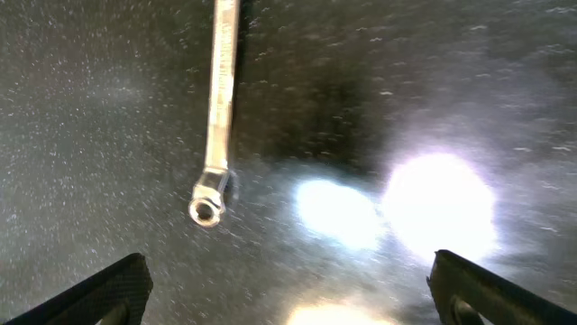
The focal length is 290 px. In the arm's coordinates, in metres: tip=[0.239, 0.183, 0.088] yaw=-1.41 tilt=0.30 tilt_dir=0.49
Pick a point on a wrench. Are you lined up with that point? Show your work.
Wrench: at (218, 100)
Going straight down, the gripper lands at: (304, 200)
Offset right in the image ≈ -0.048 m
Offset up in the image ≈ 0.057 m
Image right, in the arm's axes = (cos(yaw), sin(yaw)) = (cos(-1.41), sin(-1.41)) = (0.160, -0.987)
Image up, in the arm's axes = (-sin(yaw), cos(yaw)) = (0.987, 0.160)
Move = offset right × image right + offset up × image up = -0.048 × (0.160, -0.987) + 0.057 × (0.987, 0.160) = (0.049, 0.056) m
New position = tip + move = (0.239, 0.183) + (0.049, 0.056) = (0.288, 0.239) m
Distance to move = √(0.049² + 0.056²) = 0.074 m
Lined up (within 0.02 m)? 0.074 ≥ 0.02, so no
